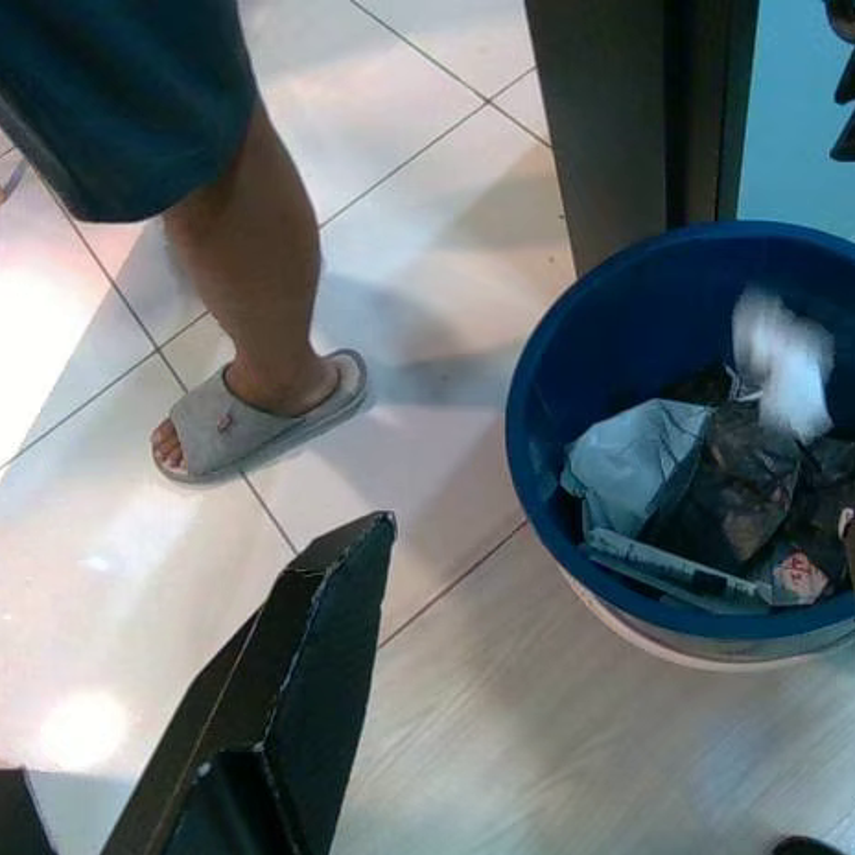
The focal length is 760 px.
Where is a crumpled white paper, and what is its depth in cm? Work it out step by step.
Pixel: (785, 360)
Edges: (783, 299), (783, 432)
Size in pixels = 432 - 299 = 133 px
True size ~ 10.1 cm
Depth = focal length * true size / size in pixels = 760 * 10.1 / 133 = 57.7 cm
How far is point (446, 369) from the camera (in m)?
0.836
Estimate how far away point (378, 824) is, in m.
0.633
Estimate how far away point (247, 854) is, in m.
0.070
